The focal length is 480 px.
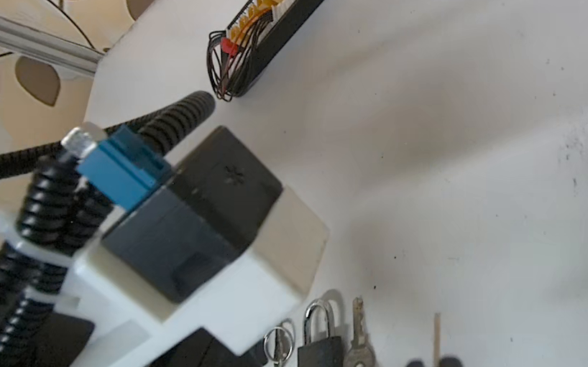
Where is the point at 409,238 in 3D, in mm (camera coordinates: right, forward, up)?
(64, 264, -28)

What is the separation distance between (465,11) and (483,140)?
79mm

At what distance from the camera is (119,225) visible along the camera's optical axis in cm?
13.0

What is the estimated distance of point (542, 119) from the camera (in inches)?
8.10

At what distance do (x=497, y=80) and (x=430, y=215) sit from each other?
0.251ft

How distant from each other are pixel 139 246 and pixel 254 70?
0.335m

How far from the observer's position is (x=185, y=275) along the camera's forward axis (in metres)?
0.130

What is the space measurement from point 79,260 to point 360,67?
23.6 cm

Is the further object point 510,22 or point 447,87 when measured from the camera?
point 447,87

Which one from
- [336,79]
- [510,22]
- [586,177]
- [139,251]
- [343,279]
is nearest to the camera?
[139,251]

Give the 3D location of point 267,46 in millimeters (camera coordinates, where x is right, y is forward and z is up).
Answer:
(-20, 428, 112)

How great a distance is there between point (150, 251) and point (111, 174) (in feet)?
0.061

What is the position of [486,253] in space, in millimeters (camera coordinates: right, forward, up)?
(91, 220, -32)

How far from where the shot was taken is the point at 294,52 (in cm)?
41.0

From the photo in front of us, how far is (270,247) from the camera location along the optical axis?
0.416ft

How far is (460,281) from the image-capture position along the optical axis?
0.231 m

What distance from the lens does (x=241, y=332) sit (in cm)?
13.3

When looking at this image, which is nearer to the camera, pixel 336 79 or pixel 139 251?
pixel 139 251

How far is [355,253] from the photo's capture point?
0.299 m

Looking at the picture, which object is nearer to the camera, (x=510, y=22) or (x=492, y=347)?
(x=492, y=347)

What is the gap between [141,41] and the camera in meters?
0.777

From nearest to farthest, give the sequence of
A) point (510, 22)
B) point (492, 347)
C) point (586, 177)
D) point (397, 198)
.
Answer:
point (586, 177)
point (492, 347)
point (510, 22)
point (397, 198)

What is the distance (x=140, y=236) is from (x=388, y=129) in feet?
0.641
